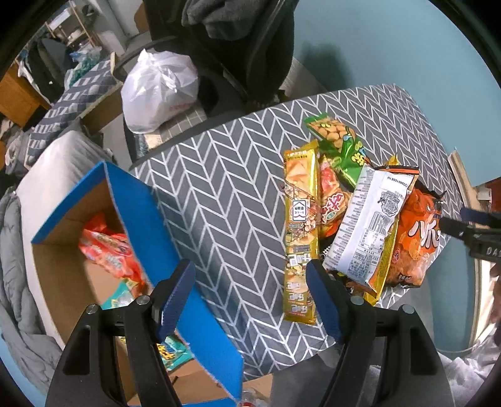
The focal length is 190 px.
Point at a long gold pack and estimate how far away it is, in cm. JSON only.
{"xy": [299, 225], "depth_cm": 20.8}
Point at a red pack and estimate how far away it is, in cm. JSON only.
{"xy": [107, 250], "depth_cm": 22.0}
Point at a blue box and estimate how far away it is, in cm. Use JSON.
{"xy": [149, 231], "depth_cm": 19.6}
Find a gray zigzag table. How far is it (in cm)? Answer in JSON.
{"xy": [219, 193], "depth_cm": 26.5}
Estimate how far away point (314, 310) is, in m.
0.200
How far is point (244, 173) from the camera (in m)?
0.270
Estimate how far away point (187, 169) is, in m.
0.272
